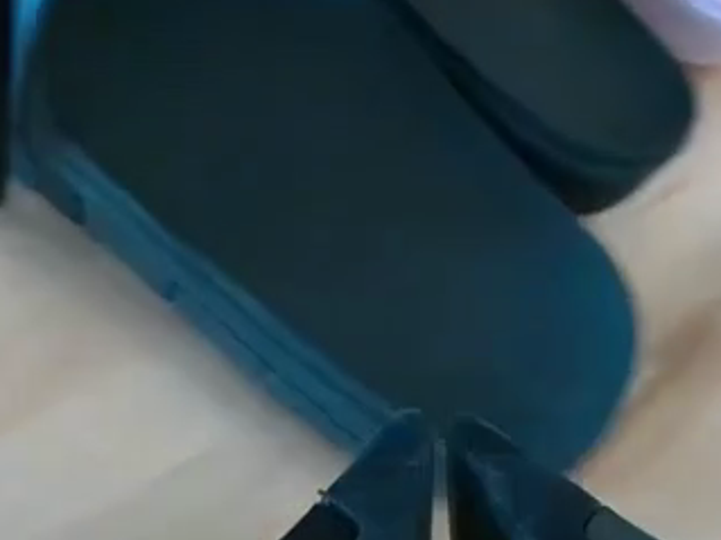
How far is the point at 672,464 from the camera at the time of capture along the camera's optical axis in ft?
0.70

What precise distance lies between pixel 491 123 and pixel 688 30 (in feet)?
0.35

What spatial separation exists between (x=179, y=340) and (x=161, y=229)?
31mm

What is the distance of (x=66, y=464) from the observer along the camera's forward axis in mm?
147

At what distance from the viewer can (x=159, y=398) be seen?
16.0 cm

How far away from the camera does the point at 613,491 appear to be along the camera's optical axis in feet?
0.65

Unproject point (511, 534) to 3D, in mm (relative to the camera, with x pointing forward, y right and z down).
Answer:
(68, 14, 25)

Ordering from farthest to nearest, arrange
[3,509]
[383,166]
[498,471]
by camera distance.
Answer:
[383,166]
[3,509]
[498,471]

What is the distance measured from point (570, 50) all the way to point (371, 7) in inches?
2.39

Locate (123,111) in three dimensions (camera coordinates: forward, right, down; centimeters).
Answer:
(15.5, -4.9, -3.3)

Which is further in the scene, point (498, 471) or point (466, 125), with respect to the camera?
point (466, 125)

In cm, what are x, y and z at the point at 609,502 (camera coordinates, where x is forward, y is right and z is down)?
(19.7, 6.9, 6.4)

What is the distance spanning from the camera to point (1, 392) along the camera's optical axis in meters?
0.15

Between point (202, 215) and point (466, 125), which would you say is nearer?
point (202, 215)

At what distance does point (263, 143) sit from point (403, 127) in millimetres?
37

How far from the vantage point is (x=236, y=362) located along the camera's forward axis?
17.1cm

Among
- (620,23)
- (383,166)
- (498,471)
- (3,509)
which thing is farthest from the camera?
(620,23)

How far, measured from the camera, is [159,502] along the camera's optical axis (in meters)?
0.15

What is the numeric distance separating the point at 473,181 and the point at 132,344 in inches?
3.57

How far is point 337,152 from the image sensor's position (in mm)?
172

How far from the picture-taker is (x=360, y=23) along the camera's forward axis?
19.0cm

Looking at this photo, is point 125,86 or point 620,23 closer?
point 125,86

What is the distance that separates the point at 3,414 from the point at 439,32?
5.43 inches
